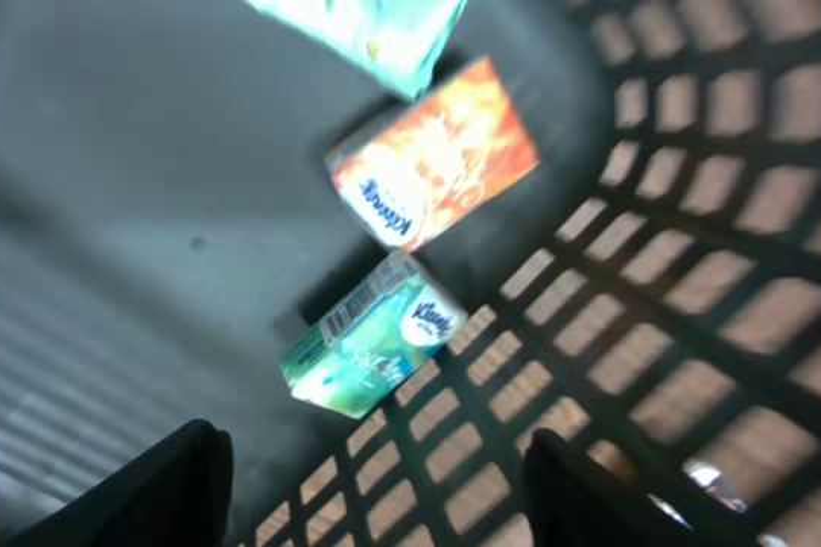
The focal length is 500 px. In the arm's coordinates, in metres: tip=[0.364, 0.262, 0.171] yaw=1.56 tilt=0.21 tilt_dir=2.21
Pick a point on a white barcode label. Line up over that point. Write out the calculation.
White barcode label: pixel (362, 298)
Going straight down, the gripper lands at: (319, 240)
Offset right in the picture ≈ 0.017 m
Offset up in the picture ≈ -0.021 m
Picture right, in the arm's axes = (cos(yaw), sin(yaw)) = (cos(1.56), sin(1.56)) = (0.011, 1.000)
Picture up, in the arm's axes = (-sin(yaw), cos(yaw)) = (-1.000, 0.011)
Move = offset right × picture right + offset up × picture up = 0.017 × (0.011, 1.000) + (-0.021) × (-1.000, 0.011) = (0.021, 0.017) m
New position = tip + move = (0.364, 0.262) + (0.021, 0.017) = (0.385, 0.279) m
Distance to move = √(0.021² + 0.017²) = 0.027 m
Lined up already (within 0.02 m)? 0.027 ≥ 0.02, so no
